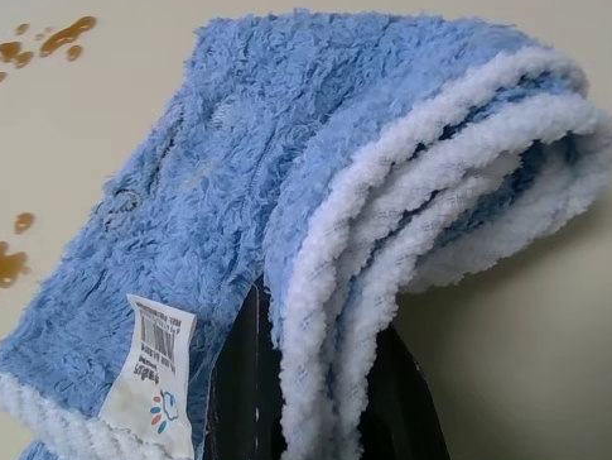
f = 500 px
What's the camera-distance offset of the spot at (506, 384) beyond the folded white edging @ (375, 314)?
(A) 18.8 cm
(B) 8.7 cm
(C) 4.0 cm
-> C
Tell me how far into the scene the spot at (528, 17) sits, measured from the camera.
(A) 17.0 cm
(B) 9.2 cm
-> A
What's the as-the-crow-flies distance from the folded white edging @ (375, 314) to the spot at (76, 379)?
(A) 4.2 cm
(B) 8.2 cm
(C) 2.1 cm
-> B
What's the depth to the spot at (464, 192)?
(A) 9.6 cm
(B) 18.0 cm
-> A
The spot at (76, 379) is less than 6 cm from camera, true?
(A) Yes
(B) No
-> B
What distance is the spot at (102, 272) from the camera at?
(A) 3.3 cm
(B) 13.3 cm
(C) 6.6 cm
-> B
